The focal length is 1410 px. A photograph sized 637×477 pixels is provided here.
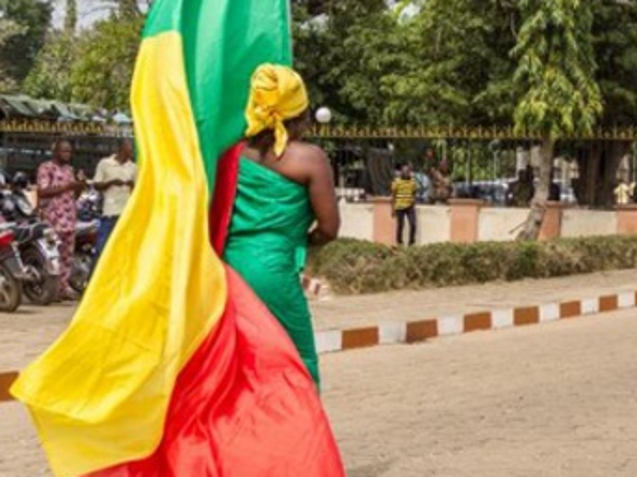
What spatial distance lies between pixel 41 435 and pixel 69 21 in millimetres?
49849

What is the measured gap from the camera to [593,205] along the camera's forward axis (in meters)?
29.2

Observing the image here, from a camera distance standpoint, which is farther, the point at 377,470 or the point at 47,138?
the point at 47,138

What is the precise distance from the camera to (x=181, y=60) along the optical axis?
4.87 meters

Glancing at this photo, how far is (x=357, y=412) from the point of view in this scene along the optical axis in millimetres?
8352

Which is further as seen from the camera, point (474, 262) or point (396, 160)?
point (396, 160)

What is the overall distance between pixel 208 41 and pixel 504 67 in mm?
25760

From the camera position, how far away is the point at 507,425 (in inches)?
308

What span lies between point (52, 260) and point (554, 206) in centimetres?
1451

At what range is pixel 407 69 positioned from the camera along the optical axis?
114 feet

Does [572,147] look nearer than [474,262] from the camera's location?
No

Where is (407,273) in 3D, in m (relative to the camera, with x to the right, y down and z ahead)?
(1.08, 0.43, 16.93)

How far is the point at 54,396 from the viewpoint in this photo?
171 inches

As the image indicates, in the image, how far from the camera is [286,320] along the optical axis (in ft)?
16.2

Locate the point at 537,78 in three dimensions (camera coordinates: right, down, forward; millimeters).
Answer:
(4226, -3081, 27004)

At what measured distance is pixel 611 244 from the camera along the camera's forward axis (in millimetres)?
21521

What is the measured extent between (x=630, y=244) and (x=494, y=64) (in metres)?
9.28

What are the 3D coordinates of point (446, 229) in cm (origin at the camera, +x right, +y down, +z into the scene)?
(250, -18, 2737)

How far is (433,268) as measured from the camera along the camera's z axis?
57.0ft

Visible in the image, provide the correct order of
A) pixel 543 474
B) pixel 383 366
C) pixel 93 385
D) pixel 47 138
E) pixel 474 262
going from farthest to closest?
1. pixel 47 138
2. pixel 474 262
3. pixel 383 366
4. pixel 543 474
5. pixel 93 385

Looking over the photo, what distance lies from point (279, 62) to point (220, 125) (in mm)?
395

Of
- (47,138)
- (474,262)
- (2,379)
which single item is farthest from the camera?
(47,138)

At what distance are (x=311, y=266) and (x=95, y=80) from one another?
23.6 meters
